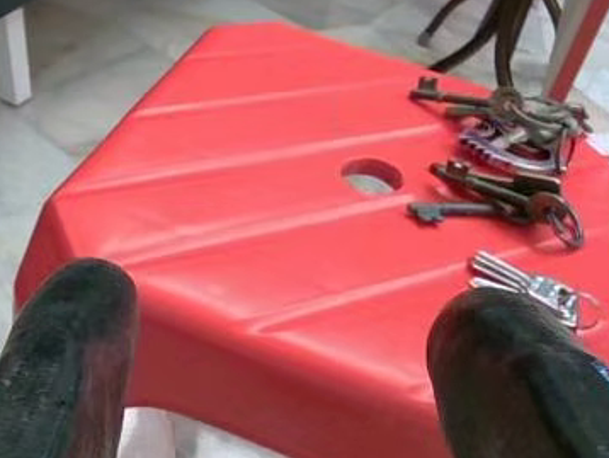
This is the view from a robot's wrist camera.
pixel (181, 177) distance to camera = 32.6 centimetres
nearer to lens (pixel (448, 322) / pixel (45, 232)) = pixel (448, 322)
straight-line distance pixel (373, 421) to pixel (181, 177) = 14.4 centimetres
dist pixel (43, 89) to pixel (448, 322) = 107.5 centimetres
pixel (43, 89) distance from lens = 106.1 centimetres
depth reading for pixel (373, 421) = 26.2 centimetres
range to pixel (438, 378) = 10.5 centimetres
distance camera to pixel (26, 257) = 30.5 centimetres
